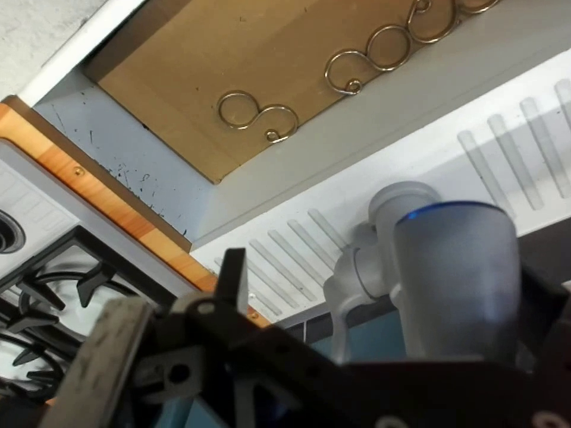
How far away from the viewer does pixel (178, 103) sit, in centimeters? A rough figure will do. 37
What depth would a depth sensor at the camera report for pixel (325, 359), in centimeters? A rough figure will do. 9
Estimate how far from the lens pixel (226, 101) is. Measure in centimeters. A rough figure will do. 37
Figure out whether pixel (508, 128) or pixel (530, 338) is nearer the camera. pixel (530, 338)
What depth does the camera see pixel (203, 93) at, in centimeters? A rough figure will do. 36
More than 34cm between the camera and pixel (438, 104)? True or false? false
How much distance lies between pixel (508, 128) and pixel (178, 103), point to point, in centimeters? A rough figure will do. 25
